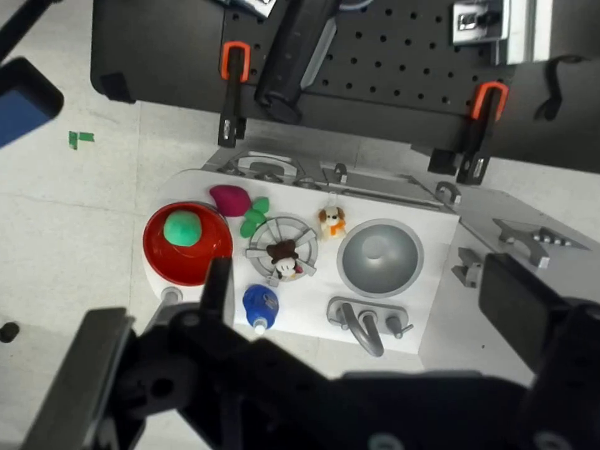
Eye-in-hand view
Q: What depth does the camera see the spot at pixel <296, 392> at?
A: 85 mm or so.
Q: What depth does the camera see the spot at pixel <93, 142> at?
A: 1307 mm or so.
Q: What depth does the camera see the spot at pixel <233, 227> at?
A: 888 mm or so.
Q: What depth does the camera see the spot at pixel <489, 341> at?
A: 689 mm or so.
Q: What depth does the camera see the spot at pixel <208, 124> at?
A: 1286 mm or so.
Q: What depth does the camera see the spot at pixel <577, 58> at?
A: 481 mm or so.
